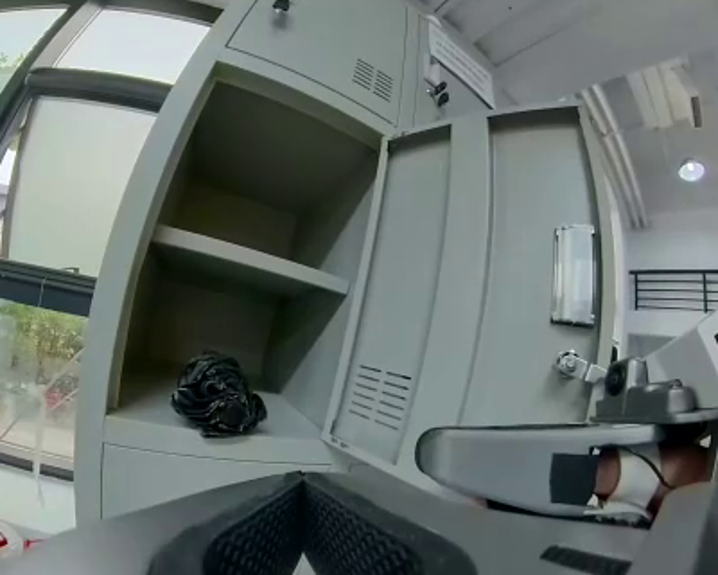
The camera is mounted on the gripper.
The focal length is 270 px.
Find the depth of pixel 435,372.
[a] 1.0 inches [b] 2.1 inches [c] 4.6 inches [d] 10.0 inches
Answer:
d
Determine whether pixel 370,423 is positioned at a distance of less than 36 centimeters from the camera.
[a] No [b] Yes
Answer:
b
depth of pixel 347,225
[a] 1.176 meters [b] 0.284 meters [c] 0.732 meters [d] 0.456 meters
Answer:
d
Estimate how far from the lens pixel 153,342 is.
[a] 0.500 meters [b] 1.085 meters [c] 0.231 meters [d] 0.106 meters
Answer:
a
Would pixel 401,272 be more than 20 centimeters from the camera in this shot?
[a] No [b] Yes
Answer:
b
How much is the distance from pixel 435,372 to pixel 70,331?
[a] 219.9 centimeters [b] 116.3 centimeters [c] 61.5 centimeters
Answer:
b
